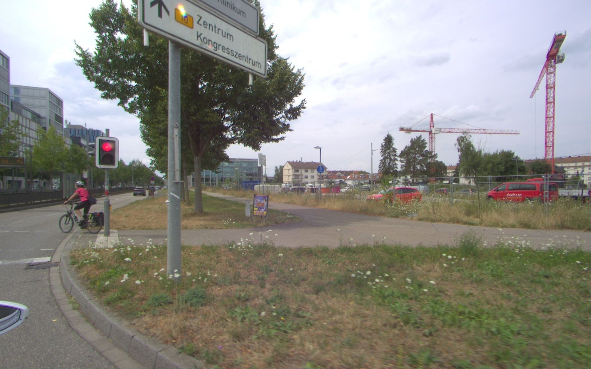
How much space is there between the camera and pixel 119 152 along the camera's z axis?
10063 millimetres

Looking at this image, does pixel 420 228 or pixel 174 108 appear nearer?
pixel 174 108

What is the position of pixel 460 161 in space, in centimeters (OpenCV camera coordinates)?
(3619, -598, 6644)

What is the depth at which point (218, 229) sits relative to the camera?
11585 millimetres

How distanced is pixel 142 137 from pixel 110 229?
26.5m

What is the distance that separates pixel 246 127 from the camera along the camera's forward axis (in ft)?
45.9

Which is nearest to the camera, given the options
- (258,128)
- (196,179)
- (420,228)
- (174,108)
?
(174,108)

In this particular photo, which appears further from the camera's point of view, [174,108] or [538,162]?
[538,162]

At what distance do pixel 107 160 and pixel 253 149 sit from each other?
7536 mm

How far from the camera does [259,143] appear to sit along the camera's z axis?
1393cm

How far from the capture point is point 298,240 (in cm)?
924

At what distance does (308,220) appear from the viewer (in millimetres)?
14375

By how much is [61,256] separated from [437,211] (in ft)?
43.8

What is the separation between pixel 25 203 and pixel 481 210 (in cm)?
3022

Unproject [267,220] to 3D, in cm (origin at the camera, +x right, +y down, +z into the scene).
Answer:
(-130, 134, 1400)

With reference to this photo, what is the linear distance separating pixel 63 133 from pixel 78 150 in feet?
26.1

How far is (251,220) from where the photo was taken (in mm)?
14495

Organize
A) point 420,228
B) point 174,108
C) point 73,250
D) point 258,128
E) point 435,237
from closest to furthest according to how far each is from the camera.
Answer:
point 174,108
point 73,250
point 435,237
point 420,228
point 258,128

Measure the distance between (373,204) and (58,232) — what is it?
50.0 ft

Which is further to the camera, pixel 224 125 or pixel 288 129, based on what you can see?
pixel 224 125

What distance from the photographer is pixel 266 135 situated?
1455 cm

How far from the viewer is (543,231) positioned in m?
10.4

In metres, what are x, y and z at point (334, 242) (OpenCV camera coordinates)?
(1.12, 1.47, 8.84)
